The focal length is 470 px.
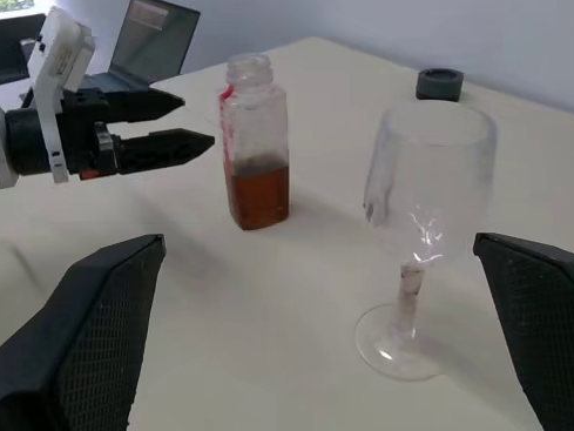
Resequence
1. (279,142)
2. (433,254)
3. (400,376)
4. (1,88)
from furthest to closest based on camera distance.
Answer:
(1,88)
(279,142)
(400,376)
(433,254)

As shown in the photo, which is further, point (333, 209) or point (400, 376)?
point (333, 209)

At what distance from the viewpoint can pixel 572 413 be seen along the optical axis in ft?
0.238

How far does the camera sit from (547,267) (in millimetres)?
79

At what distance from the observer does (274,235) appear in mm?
427

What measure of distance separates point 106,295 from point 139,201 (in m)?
0.420

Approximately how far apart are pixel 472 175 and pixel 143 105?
259 millimetres

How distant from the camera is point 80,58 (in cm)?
28.0

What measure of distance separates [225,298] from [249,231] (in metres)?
0.085

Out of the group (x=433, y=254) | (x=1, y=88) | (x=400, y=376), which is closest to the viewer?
(x=433, y=254)

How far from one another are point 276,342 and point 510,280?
0.258 meters

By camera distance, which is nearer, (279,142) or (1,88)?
(279,142)

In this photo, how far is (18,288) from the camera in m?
0.378

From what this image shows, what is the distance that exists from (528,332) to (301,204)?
0.383 m

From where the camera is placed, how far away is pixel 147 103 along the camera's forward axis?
1.209 feet

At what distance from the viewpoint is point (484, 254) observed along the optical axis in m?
0.103

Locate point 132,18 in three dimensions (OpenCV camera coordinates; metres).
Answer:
(-0.332, -0.423, 0.965)

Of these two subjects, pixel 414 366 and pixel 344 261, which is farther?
pixel 344 261

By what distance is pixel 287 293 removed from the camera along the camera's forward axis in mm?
371

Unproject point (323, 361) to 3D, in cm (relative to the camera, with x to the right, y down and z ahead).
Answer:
(2.5, 10.0, 32.0)

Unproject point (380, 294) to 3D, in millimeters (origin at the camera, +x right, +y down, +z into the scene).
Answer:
(74, 62, 368)

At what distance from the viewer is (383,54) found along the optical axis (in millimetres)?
795

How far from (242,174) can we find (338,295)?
12.9 centimetres
